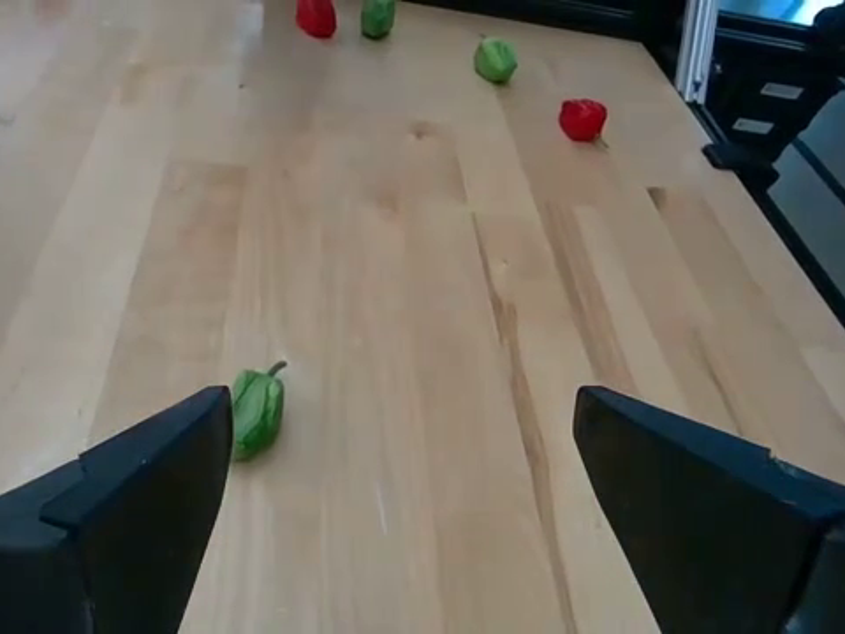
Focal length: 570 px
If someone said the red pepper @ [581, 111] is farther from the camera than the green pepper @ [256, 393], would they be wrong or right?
right
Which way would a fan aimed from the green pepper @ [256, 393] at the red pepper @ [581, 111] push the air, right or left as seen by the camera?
right
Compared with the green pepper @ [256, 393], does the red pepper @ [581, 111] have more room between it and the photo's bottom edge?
yes
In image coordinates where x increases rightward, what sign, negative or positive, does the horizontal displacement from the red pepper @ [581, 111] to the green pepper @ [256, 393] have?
negative
